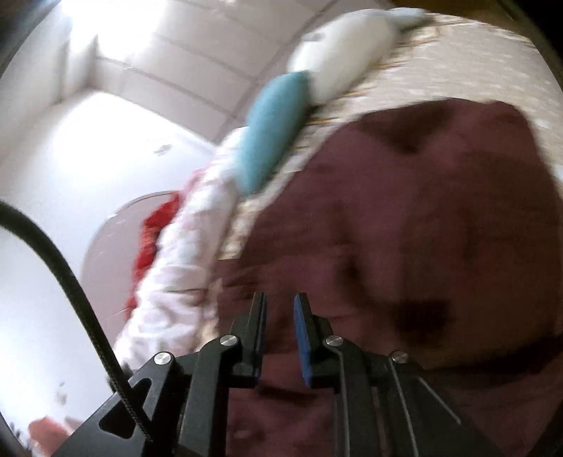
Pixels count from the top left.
distance from camera to point 141,176 - 1.48 m
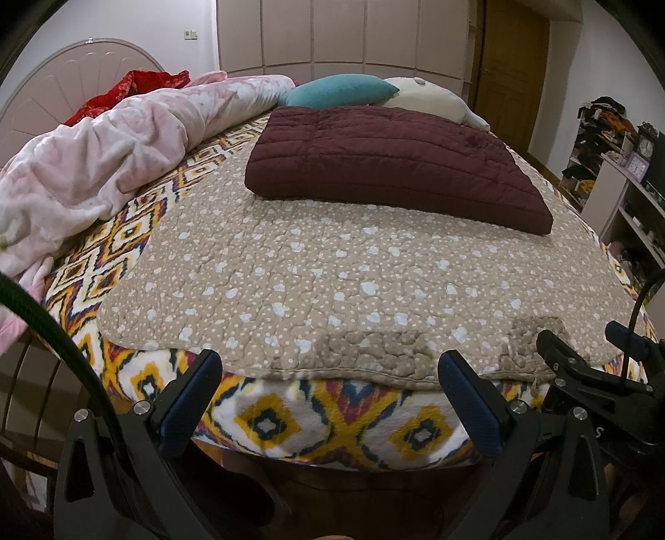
distance from camera to the cream cushion @ 432,98 - 0.75 m
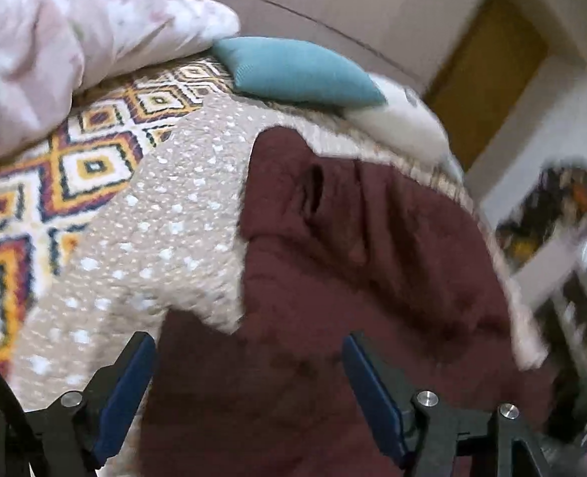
distance from camera to the dark maroon quilted jacket @ 353,281 - 0.34 m
